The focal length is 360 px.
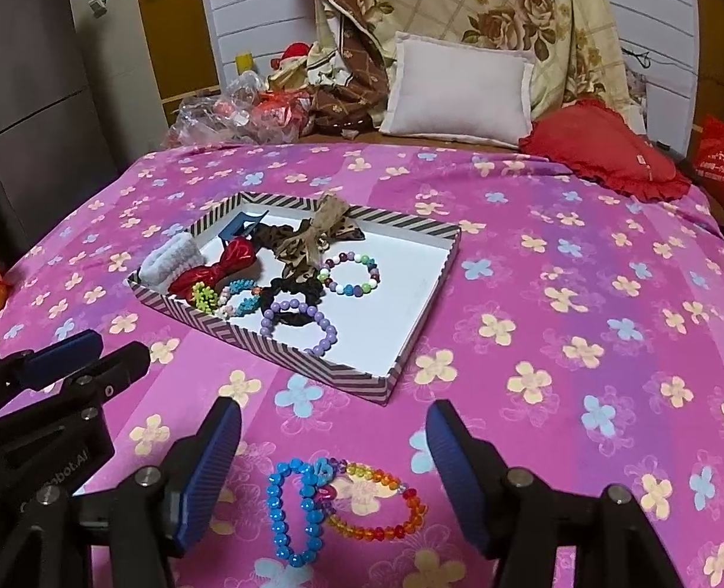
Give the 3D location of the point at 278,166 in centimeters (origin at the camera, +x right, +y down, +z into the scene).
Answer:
(-16.3, -25.7, 68.4)

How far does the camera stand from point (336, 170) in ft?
2.14

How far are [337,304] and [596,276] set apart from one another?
1.035 feet

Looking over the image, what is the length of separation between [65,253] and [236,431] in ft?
2.27

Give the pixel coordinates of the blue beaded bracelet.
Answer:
(291, 509)

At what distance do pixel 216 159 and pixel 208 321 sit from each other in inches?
25.60

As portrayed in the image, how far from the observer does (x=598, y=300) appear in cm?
34.5

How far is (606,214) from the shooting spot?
49.6 cm

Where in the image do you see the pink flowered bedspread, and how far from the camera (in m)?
(552, 285), 0.369 m

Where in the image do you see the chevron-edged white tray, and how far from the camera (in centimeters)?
(408, 347), 29.0 centimeters

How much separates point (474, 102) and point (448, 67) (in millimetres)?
147

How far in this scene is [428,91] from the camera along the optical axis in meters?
0.87

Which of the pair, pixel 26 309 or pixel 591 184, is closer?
pixel 26 309

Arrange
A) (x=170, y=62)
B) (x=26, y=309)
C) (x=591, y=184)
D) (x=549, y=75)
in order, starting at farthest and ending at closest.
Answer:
(x=170, y=62)
(x=549, y=75)
(x=591, y=184)
(x=26, y=309)

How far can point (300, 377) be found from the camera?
0.30 m

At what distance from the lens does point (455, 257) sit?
416 millimetres

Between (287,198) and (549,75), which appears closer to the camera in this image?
(287,198)

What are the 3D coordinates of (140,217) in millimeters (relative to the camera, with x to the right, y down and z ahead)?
(-419, -152, 589)

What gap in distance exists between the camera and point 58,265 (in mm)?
498

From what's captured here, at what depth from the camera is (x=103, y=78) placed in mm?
1238
